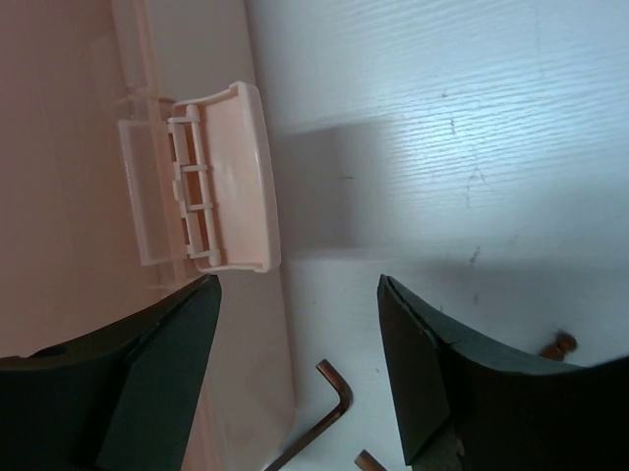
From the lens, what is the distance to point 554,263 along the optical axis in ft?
0.689

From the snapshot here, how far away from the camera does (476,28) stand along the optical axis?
0.688 feet

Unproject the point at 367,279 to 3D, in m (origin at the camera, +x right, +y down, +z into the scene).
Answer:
(0.036, 0.026, 0.269)

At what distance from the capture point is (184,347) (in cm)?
10.9

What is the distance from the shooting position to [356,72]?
24.8 centimetres

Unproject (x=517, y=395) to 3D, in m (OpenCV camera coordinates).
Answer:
(0.026, 0.020, 0.049)

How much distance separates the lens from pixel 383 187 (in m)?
0.252

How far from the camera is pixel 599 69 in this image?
0.613 feet

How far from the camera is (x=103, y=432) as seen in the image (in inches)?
2.69

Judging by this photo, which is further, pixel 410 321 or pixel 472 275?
pixel 472 275

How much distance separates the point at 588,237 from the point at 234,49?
0.238 metres

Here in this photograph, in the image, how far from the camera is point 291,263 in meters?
0.298

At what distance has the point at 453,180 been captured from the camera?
229 mm

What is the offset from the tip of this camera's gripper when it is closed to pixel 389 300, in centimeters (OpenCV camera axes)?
(3.1, 0.3, -2.1)

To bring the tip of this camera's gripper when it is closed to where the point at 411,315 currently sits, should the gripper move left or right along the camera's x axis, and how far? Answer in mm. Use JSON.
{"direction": "right", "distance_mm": 32}

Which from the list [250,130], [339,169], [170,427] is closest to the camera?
[170,427]

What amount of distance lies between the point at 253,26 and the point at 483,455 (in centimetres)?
29.8

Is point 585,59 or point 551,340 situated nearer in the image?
point 585,59

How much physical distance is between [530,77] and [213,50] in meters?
0.180

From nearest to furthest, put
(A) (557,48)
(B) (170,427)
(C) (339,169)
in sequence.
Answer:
(B) (170,427) → (A) (557,48) → (C) (339,169)

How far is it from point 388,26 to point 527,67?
84mm

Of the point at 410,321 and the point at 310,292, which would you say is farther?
the point at 310,292

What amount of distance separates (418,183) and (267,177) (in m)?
0.108

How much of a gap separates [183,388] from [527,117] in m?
0.210

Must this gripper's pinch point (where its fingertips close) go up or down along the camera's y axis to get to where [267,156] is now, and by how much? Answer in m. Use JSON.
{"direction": "up", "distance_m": 0.055}

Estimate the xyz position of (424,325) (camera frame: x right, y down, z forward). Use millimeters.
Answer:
(27, 21, 94)

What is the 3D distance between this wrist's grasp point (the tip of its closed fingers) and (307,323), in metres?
0.158
